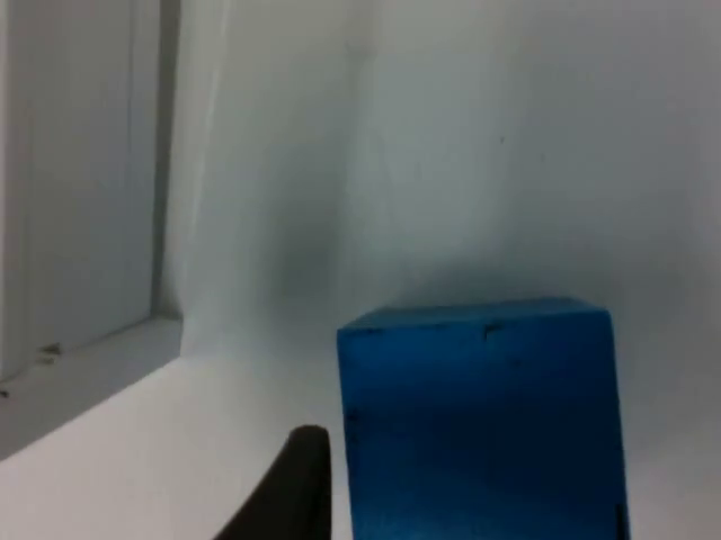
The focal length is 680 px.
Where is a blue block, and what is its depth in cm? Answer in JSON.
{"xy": [479, 417], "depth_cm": 12.7}
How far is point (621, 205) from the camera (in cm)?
17.1
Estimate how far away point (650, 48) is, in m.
0.170
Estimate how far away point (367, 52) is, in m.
0.180
